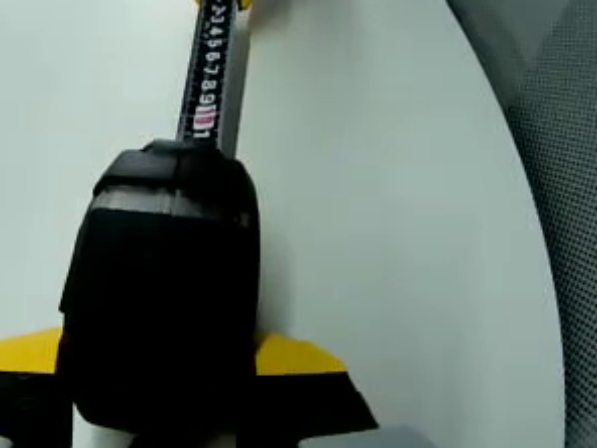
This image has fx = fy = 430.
Camera distance of pixel [3, 386] (millimeters)? Roughly is fine.
71 mm
Camera distance of the black tape measure case at [164, 275] (millimeters)? Roughly is fine.
85 mm
Camera distance of pixel [3, 327] (millimeters)? Roughly is fine.
138 mm
Camera distance of pixel [398, 180] (millimeters)? Roughly is fine.
223 mm
Camera distance of pixel [109, 85] (millimeters)? Roughly is fine.
211 mm
